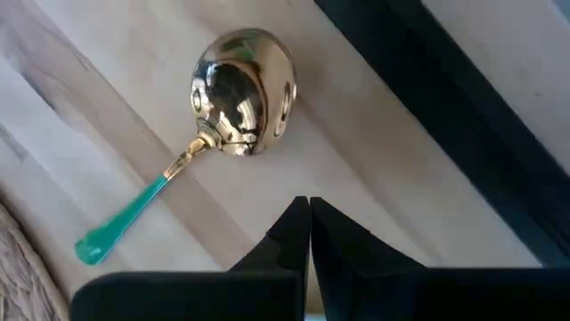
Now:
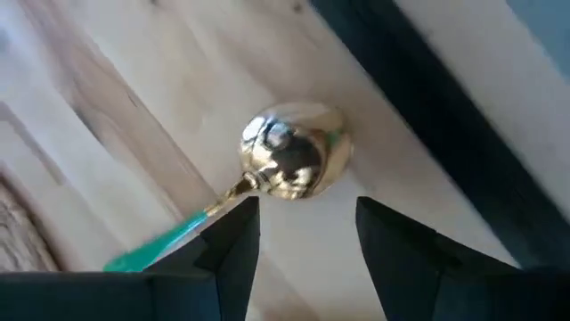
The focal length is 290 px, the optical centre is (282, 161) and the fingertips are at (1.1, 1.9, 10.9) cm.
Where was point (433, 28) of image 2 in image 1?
out of view
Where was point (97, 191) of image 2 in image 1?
[58, 164]
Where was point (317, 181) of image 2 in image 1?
[264, 122]
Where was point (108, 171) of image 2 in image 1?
[66, 142]
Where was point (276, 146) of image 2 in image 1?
[210, 84]
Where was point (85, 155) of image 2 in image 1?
[43, 127]
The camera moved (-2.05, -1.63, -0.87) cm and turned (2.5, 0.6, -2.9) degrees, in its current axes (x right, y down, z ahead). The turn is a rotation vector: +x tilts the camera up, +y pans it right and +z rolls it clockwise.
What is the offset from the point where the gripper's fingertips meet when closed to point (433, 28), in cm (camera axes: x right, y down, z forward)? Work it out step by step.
In image 1: out of view, so can't triangulate
Depth ≈ 10.1 cm
Right of the camera = (x - centre x) × depth / focal length = (433 - 282) × 10.1 / 290 = 5.3 cm
Down from the camera = (y - centre y) × depth / focal length = (28 - 161) × 10.1 / 290 = -4.6 cm
Offset = (right, down, depth) - fingertips = (5.3, -4.6, 10.1) - (1.1, 1.9, 10.9) = (4.2, -6.5, -0.8) cm
Between the fingers? no
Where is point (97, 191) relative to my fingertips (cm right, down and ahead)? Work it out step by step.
In image 1: (58, 164)
Lens distortion: small
Corrected for the turn = (58, 164) rotated by (-2.5, -0.6, 2.9) degrees = (53, 165)
Parallax in x = 53 - 97 = -44 px
Pixels from centre = 53 - 282 = -229 px
Depth = (focal length × move right - pixels from centre × move ahead) / parallax = (290 × (-2.05) - (-229) × (-0.87)) / (-44) = (-594.5 - 199.23) / (-44) = -793.73 / (-44) = 18.0 cm
Right of the camera = (x - centre x) × depth / focal length = (97 - 282) × 18.0 / 290 = -11.5 cm
Down from the camera = (y - centre y) × depth / focal length = (191 - 161) × 18.0 / 290 = 1.9 cm
Offset = (right, down, depth) - fingertips = (-11.5, 1.9, 18.0) - (1.1, 1.9, 10.9) = (-12.6, 0.0, 7.1) cm
Between the fingers? no
